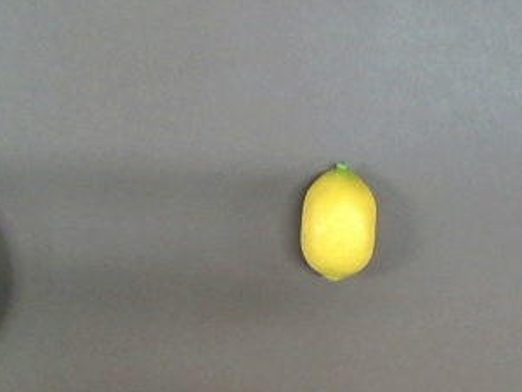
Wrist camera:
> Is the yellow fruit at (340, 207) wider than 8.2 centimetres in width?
no
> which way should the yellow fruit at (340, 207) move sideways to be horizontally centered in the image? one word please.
left
